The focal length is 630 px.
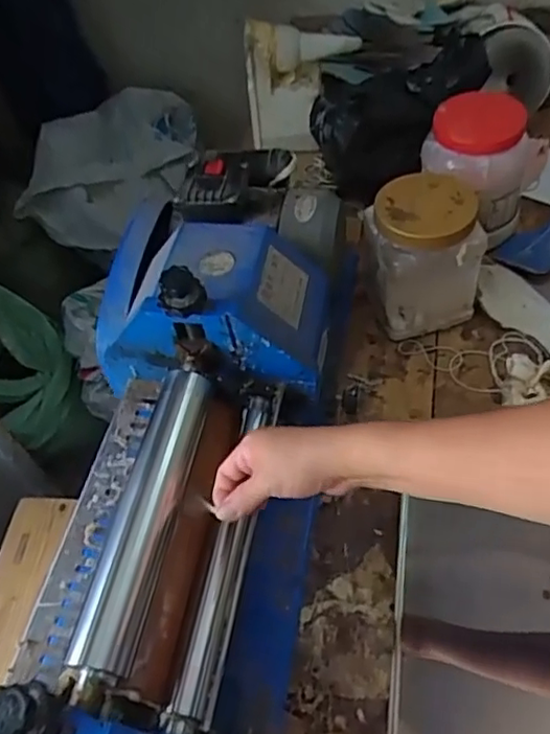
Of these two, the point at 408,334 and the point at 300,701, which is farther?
the point at 408,334

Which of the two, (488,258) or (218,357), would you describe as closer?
(218,357)

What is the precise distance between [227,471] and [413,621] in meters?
0.446

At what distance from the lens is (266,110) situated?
1034 mm

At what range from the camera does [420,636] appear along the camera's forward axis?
0.809 m

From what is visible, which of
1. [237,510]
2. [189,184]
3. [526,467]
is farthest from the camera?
[189,184]

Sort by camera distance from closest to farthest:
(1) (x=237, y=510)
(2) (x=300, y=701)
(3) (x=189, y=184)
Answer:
(1) (x=237, y=510), (2) (x=300, y=701), (3) (x=189, y=184)

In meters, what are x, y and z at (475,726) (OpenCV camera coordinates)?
(0.294, 0.528, 0.928)

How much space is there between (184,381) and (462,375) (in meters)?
0.377

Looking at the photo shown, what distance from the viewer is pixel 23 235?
152.8 cm

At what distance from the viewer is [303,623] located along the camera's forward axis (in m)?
0.625

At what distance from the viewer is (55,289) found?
163.9cm

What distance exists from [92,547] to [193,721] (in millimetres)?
176

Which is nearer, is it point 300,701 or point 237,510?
point 237,510

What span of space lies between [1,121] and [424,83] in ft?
4.306

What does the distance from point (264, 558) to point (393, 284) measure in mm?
355

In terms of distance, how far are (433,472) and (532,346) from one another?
432mm

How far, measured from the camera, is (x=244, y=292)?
61.3 centimetres

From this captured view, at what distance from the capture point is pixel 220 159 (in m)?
0.753

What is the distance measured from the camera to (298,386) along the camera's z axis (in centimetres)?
64.0

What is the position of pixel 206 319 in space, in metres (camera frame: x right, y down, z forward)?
(-0.063, -0.044, 0.580)

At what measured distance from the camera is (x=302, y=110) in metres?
1.025

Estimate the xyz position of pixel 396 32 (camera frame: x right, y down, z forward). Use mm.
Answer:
(222, -609, 1139)
